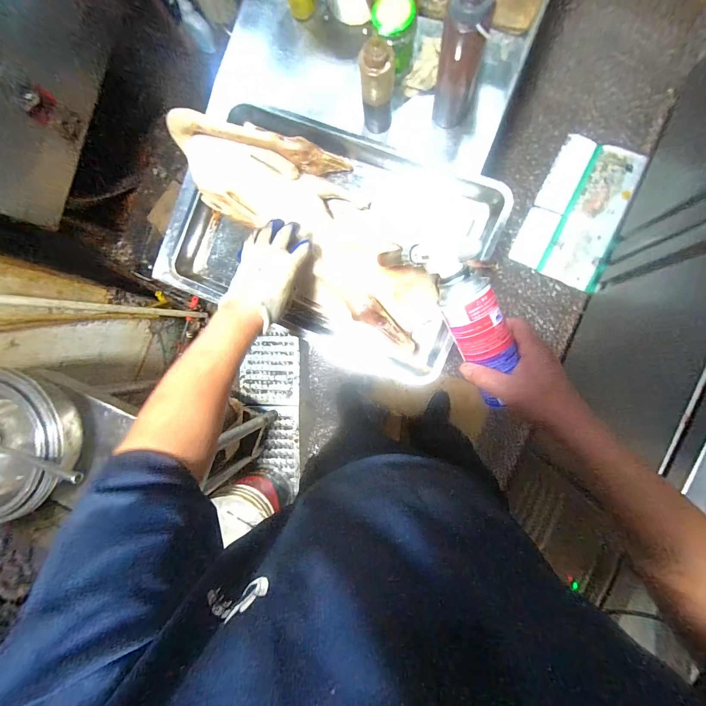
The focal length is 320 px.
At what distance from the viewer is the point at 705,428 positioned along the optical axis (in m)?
0.582

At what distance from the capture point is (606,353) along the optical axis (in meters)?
1.036

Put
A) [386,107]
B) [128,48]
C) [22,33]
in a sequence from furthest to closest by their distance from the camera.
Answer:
[128,48], [22,33], [386,107]

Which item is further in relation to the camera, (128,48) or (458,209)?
(128,48)

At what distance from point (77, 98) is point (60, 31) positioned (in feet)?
0.586

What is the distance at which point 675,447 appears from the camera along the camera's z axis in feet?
2.062

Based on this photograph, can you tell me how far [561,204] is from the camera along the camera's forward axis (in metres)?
1.320

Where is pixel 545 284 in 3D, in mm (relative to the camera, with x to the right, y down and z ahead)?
(788, -282, 1326)

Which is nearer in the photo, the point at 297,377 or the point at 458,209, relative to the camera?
the point at 458,209

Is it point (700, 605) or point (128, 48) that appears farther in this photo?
point (128, 48)

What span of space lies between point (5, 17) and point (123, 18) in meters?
0.377

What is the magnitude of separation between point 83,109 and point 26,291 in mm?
835

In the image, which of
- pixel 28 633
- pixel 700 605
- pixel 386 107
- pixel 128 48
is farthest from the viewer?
pixel 128 48

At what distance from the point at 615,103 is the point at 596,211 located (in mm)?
501

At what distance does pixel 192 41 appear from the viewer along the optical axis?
135.0cm

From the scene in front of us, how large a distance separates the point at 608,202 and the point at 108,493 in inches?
67.94

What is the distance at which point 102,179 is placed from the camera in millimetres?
1389

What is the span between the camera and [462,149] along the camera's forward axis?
2.097 ft

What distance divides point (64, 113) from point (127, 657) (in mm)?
1696

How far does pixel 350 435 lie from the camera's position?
4.747ft

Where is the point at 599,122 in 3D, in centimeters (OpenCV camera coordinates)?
(101.9, -95.5, 133.6)

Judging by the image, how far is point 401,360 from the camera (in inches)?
55.12

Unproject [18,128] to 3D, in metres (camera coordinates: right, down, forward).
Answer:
(-1.103, -0.739, 1.064)
